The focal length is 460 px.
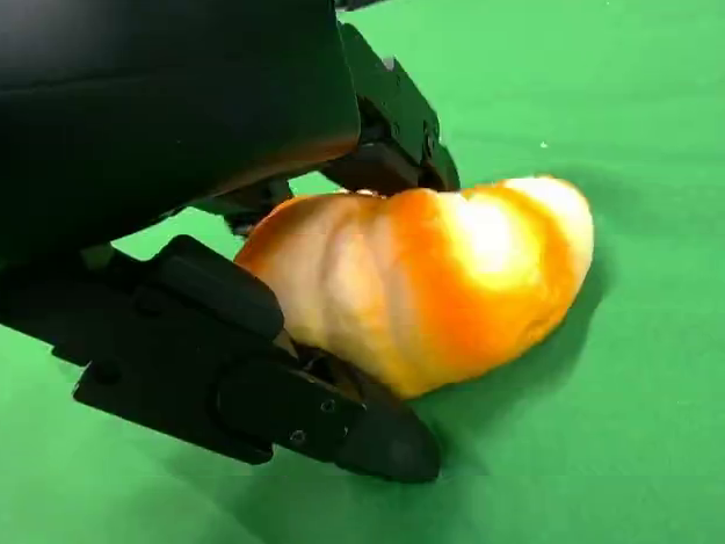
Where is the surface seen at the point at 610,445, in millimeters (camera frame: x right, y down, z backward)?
(57, 40, -104)

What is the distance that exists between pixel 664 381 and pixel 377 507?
0.077 meters

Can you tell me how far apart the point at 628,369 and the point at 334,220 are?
3.26 inches

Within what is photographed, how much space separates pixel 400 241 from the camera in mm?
107

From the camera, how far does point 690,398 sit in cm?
10.4

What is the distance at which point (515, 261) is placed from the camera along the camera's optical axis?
0.358ft

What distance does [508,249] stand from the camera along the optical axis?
11.0cm

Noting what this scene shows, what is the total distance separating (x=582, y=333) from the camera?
12.5 cm

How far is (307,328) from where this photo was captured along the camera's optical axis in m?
0.111

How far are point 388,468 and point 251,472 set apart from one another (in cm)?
5.4

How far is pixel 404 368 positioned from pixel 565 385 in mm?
43

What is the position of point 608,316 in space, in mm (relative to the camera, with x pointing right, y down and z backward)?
(68, 12, -125)

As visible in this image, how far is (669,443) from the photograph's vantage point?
0.326 ft

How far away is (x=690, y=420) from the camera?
0.101 meters

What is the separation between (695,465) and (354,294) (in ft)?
0.270

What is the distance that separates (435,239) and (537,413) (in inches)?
2.08

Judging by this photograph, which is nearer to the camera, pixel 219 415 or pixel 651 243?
pixel 219 415

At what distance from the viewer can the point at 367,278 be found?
4.22 inches

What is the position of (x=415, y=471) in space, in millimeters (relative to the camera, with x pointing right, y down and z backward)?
(12, 47, -106)
